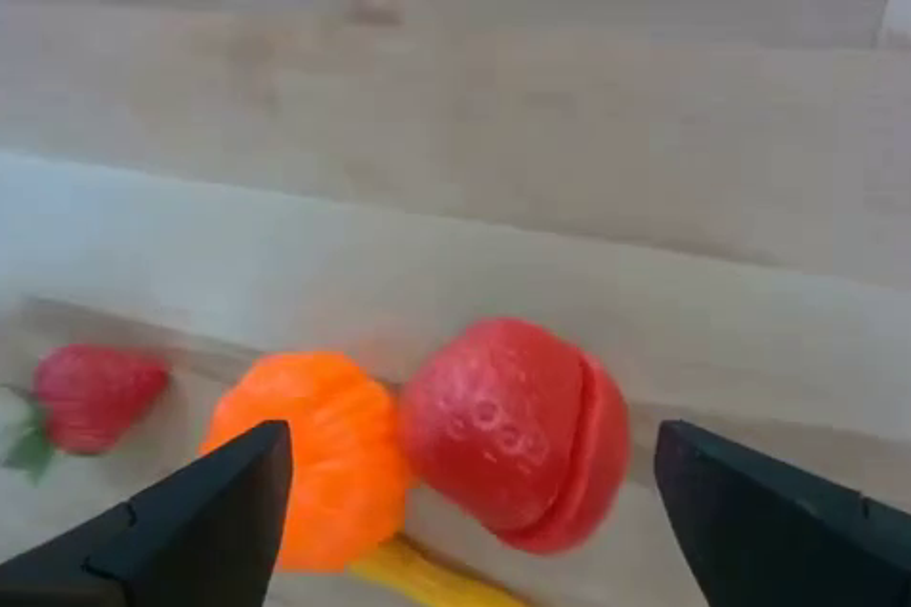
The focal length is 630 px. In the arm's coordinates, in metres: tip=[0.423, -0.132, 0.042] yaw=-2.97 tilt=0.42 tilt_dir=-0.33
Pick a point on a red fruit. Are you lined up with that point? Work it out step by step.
Red fruit: at (512, 434)
Spot straight below the gripper: (505, 436)
Offset right in the image ~ 0.001 m
Offset up in the image ~ 0.001 m
Image right, in the arm's axes = (cos(yaw), sin(yaw)) = (cos(-2.97), sin(-2.97)) = (-0.985, -0.171)
Image up, in the arm's axes = (-sin(yaw), cos(yaw)) = (0.171, -0.985)
Move = offset right * image right + offset up * image up = 0.001 * (-0.985, -0.171) + 0.001 * (0.171, -0.985) = (-0.001, -0.001) m
New position = tip + move = (0.423, -0.132) + (-0.001, -0.001) = (0.422, -0.133) m
Length of the move = sqrt((-0.001)**2 + (-0.001)**2) = 0.001 m
Lined up (within 0.02 m)? 0.001 < 0.02, so yes
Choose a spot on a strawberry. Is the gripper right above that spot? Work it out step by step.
Strawberry: at (94, 394)
Spot straight below the gripper: (505, 436)
Offset right in the image ~ -0.121 m
Offset up in the image ~ -0.006 m (measured parallel to the ground, though from here the point appears above the landing spot)
Image right, in the arm's axes = (cos(yaw), sin(yaw)) = (cos(-2.97), sin(-2.97)) = (-0.985, -0.171)
Image up, in the arm's axes = (-sin(yaw), cos(yaw)) = (0.171, -0.985)
Move = offset right * image right + offset up * image up = -0.121 * (-0.985, -0.171) + (-0.006) * (0.171, -0.985) = (0.118, 0.027) m
New position = tip + move = (0.423, -0.132) + (0.118, 0.027) = (0.541, -0.105) m
Length of the move = sqrt(0.118**2 + 0.027**2) = 0.121 m
Lined up (within 0.02 m)? 0.121 >= 0.02, so no
